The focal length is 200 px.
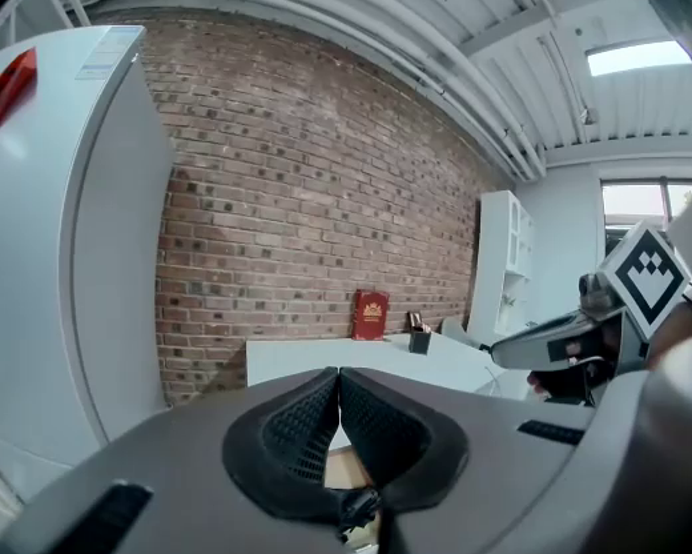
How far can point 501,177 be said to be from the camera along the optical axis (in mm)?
1930

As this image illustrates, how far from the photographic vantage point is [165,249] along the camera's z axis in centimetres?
62.0

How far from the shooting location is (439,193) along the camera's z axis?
1347 mm

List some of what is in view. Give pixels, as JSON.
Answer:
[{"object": "tall white fridge", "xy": [39, 241]}]

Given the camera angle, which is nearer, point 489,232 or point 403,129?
point 403,129

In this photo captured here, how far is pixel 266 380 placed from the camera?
57.5 centimetres

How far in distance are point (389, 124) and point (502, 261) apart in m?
1.32

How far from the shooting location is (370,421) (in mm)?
82

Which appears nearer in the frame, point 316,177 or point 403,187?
point 316,177

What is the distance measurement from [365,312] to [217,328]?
2.366ft

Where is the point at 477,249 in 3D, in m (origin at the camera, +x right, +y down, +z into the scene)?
(1.205, -0.250, 1.685)

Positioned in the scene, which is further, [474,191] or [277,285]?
[474,191]

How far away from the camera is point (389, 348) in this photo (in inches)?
39.40

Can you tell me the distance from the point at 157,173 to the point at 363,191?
3.007 ft

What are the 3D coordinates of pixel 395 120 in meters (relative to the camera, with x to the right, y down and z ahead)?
(0.335, -1.001, 1.095)

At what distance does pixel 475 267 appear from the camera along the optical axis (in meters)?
1.70

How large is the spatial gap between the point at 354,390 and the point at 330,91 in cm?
131.8

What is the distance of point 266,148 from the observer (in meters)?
0.76
